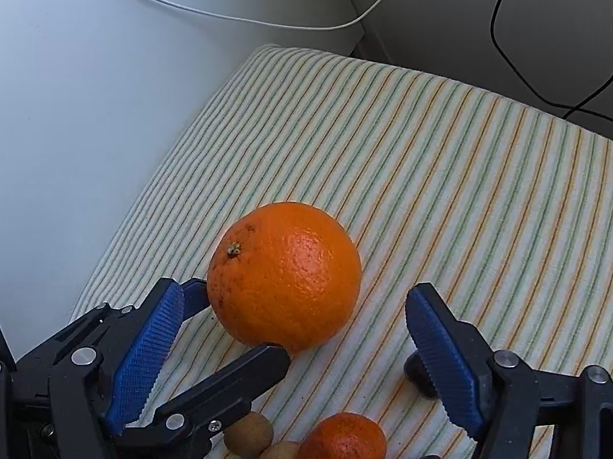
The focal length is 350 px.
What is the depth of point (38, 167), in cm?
21.4
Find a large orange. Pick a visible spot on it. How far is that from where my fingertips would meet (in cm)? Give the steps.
Where the fingertips would meet: pixel (294, 290), depth ~ 12.9 cm
Large orange: pixel (284, 272), depth ~ 13.2 cm
Ahead = object depth - fingertip depth = 13.2 - 12.9 = 0.3 cm
Right of the fingertips ~ -0.4 cm
Down from the fingertips ~ -0.6 cm
Distance = sqrt(ahead**2 + right**2 + down**2) = sqrt(0.3**2 + (-0.4)**2 + (-0.6)**2) = 0.8 cm
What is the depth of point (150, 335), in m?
0.085
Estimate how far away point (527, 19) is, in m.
0.233
